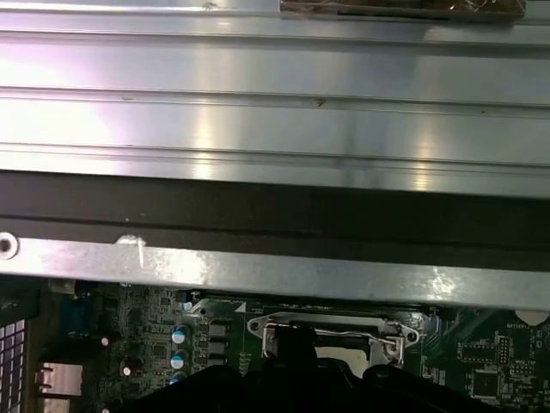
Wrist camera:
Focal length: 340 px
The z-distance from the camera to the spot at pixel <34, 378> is 18.4 cm.
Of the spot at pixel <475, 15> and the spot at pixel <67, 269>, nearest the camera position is the spot at pixel <67, 269>.
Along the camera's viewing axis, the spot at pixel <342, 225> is 5.9 cm out.
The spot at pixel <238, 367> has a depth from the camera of 21.0 cm.
